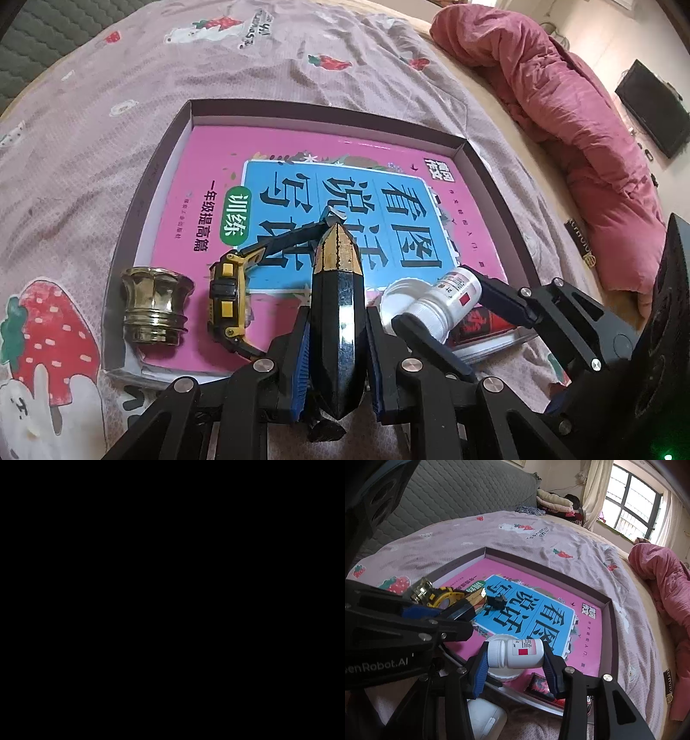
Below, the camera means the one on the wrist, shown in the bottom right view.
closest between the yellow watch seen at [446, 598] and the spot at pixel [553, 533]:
the yellow watch seen at [446, 598]
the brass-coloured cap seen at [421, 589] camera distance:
147 mm
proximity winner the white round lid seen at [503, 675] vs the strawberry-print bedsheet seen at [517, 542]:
the white round lid
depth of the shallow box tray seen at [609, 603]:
217 mm
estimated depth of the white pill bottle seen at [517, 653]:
102 mm
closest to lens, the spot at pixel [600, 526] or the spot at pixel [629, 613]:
the spot at pixel [629, 613]
